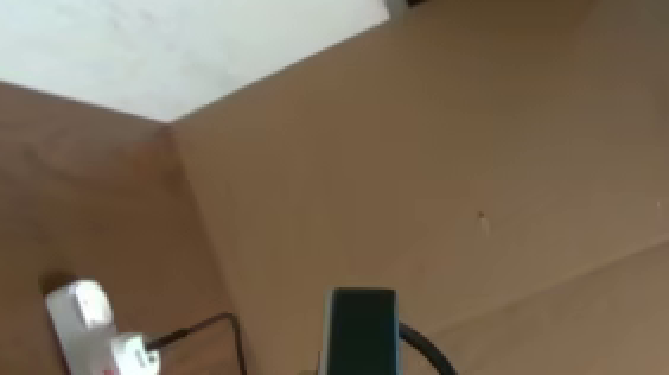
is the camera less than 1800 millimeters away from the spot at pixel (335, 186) Yes
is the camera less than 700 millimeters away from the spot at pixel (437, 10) No
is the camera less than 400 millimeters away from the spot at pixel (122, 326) No
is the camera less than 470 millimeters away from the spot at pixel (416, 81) No
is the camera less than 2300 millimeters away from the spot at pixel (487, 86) Yes
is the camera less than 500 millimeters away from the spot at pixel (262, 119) No
